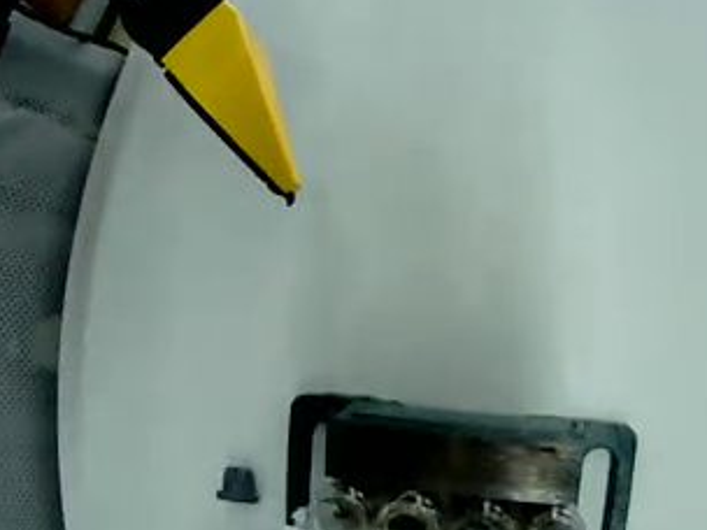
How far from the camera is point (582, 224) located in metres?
0.185

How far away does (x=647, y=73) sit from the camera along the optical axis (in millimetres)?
189

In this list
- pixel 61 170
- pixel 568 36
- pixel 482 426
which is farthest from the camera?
pixel 61 170

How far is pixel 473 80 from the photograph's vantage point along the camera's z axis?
0.692ft

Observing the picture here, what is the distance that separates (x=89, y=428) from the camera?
9.28 inches

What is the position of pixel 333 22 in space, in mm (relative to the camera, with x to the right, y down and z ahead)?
(-16, -128, 240)

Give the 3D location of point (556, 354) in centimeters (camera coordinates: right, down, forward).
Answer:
(7.8, 3.4, 17.7)

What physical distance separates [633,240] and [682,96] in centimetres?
7.9

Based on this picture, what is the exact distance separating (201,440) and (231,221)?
10.2 centimetres

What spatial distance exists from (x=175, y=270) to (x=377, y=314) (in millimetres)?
106

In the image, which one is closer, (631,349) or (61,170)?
(631,349)

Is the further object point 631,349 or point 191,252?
point 191,252

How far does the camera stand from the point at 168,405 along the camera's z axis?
222 millimetres

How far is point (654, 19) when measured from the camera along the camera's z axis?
0.635 feet

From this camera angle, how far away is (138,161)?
257 mm

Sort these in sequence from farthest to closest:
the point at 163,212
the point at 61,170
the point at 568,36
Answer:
the point at 61,170, the point at 163,212, the point at 568,36

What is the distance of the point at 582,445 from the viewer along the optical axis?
16.3 cm

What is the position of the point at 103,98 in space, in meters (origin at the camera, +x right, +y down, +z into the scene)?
(-0.169, -0.110, 0.285)

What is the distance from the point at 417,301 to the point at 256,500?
0.113 meters

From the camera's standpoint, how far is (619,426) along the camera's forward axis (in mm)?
161

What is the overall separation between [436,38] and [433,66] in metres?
0.017

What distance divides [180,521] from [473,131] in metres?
0.229

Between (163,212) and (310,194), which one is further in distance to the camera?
(163,212)
